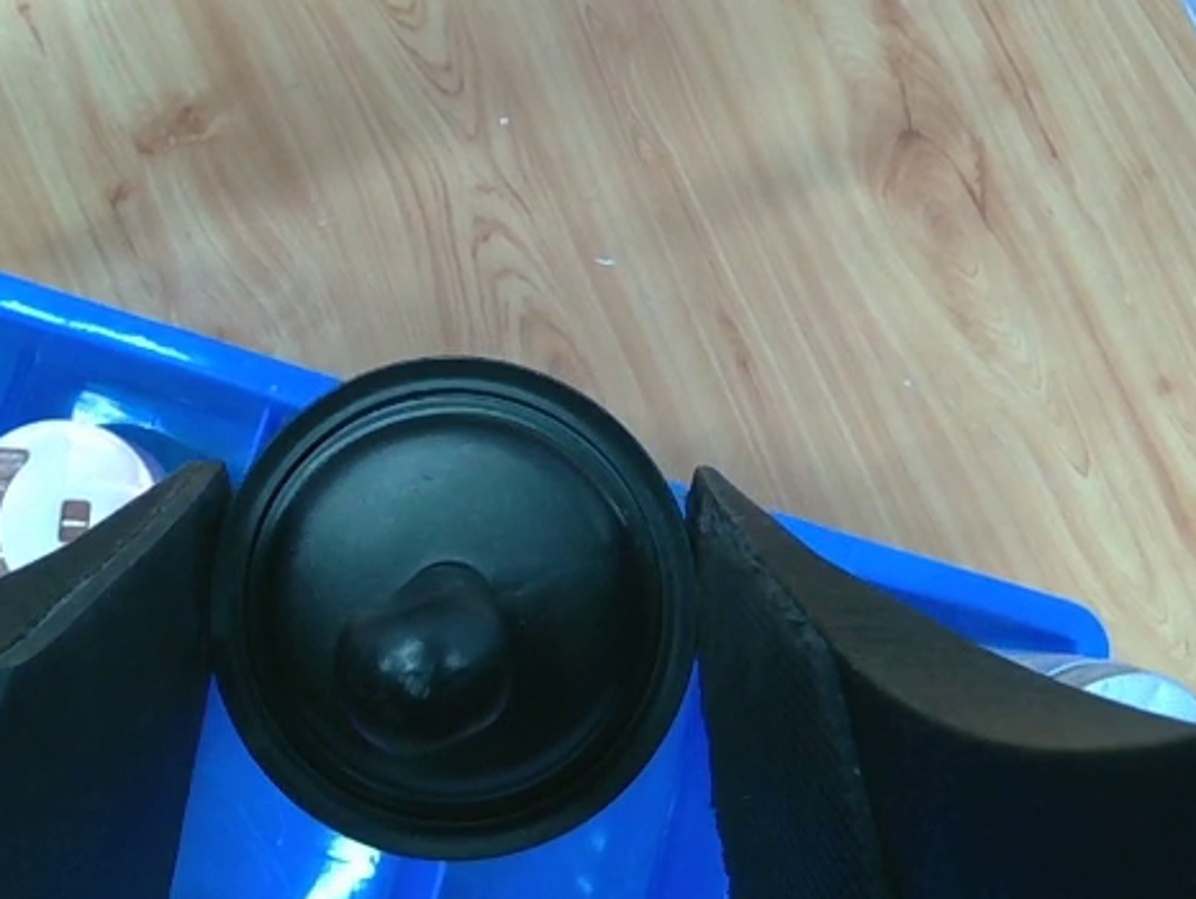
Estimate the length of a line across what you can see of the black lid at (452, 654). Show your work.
Physical span: about 6.0 cm
Edge pixels: (452, 360), (452, 856)
Span in pixels = 856 - 360 = 496 px
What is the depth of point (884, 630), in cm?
8.9
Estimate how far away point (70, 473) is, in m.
0.25
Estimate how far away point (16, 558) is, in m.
0.25
